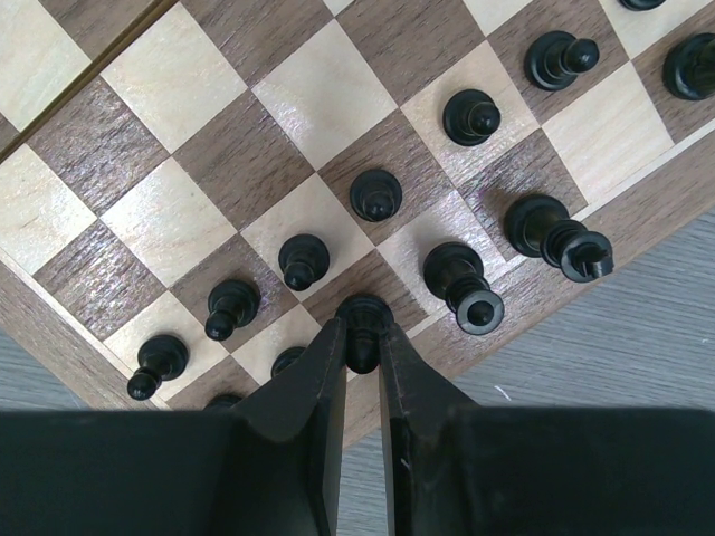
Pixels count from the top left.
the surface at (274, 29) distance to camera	13.3 cm.
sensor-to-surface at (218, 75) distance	13.7 cm.
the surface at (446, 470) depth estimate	4.3 cm.
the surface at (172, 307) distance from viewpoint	15.8 cm.
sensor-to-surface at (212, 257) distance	15.3 cm.
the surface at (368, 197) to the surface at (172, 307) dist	7.4 cm.
